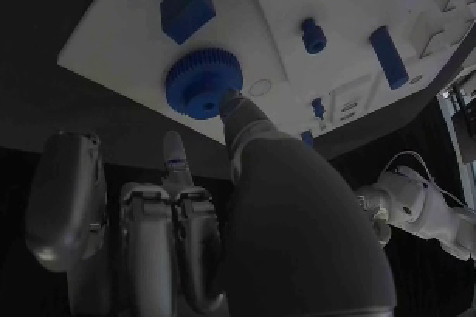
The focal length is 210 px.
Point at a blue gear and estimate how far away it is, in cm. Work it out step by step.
Position in the image: (197, 83)
Opposite edges: (176, 109), (230, 53)
Apparent span = sqrt((230 - 176)**2 + (109 - 53)**2) = 78 px
Real span ~ 5.2 cm
Depth = focal length * real span / apparent span = 210 * 5.2 / 78 = 14.0 cm
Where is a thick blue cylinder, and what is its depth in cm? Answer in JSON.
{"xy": [391, 62], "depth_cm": 11.6}
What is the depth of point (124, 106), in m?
0.17
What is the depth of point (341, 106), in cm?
26.1
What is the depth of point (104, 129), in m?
0.19
